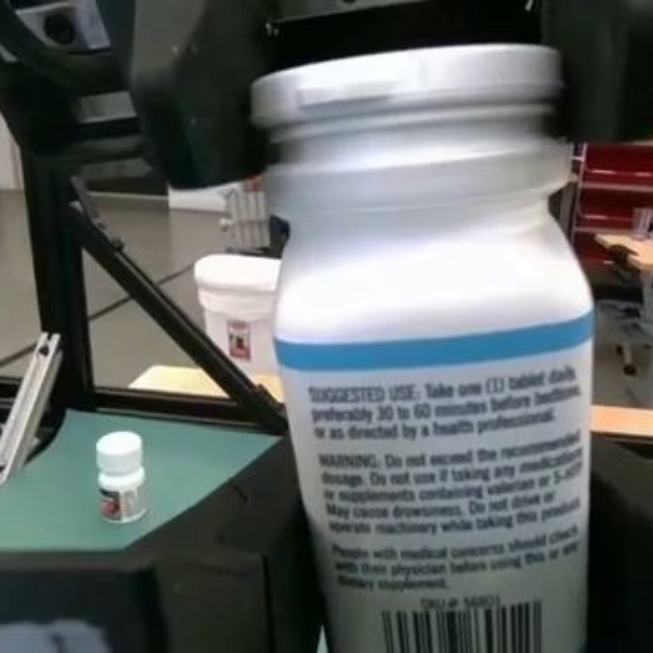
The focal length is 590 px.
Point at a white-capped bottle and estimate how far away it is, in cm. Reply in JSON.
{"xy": [120, 445], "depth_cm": 46.6}
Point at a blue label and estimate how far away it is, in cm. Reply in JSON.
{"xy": [430, 352], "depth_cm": 6.2}
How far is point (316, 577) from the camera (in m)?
0.077
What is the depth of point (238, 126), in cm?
6.5
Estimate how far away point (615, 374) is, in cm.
310.0
